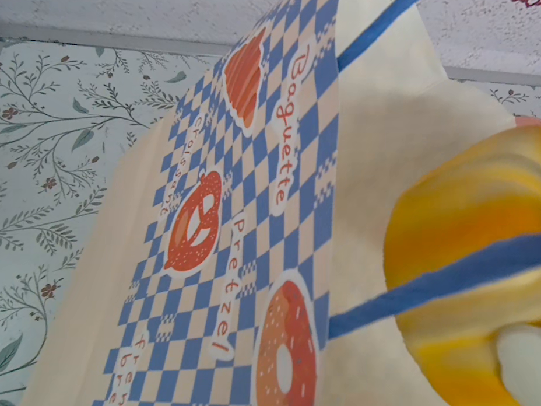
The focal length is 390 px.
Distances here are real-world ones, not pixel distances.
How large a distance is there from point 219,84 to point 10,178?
1.175 feet

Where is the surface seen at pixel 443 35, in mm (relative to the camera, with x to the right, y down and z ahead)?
(253, -227, 552)

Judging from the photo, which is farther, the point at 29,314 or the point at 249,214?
the point at 29,314

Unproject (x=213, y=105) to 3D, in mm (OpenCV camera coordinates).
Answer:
(-28, -46, 207)

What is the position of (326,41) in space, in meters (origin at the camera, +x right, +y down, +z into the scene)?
(0.020, -0.052, 0.135)

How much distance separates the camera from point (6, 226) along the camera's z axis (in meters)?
0.435

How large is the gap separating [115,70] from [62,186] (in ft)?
0.531

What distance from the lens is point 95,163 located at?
1.547 ft

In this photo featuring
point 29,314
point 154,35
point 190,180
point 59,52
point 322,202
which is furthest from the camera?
point 154,35

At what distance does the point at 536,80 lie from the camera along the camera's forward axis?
1.853 ft

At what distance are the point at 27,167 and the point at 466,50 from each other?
595 millimetres

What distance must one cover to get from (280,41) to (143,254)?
0.125 m

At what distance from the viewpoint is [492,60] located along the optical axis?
0.576 metres

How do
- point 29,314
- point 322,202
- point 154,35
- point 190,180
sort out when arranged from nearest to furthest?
point 322,202
point 190,180
point 29,314
point 154,35

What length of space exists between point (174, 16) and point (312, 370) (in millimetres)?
554

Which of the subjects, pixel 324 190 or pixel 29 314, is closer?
pixel 324 190

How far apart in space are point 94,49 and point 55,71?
0.181ft

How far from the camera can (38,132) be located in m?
0.488

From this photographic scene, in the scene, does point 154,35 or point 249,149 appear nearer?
point 249,149

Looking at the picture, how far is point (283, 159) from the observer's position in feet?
0.443

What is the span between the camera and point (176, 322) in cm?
17.1

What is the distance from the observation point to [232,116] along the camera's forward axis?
184 mm

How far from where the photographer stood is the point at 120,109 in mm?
506
